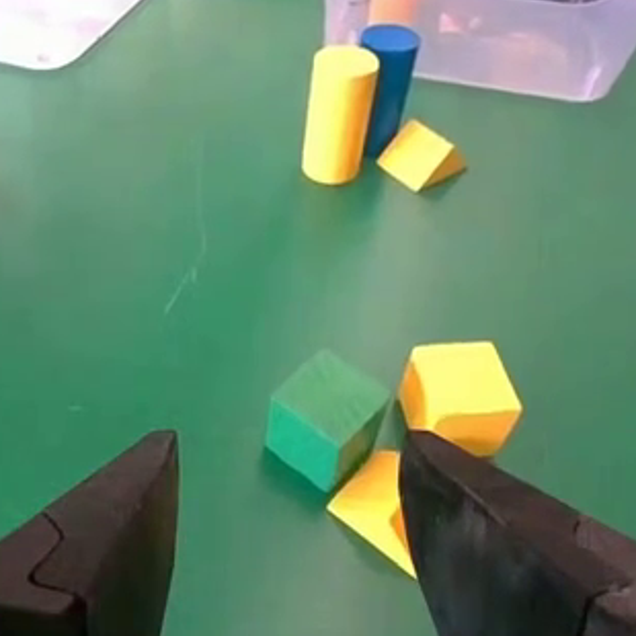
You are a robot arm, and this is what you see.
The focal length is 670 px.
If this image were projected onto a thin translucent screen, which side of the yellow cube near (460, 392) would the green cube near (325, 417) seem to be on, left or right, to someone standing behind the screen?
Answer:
Right.
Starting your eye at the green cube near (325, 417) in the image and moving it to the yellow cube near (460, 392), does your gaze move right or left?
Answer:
Right.
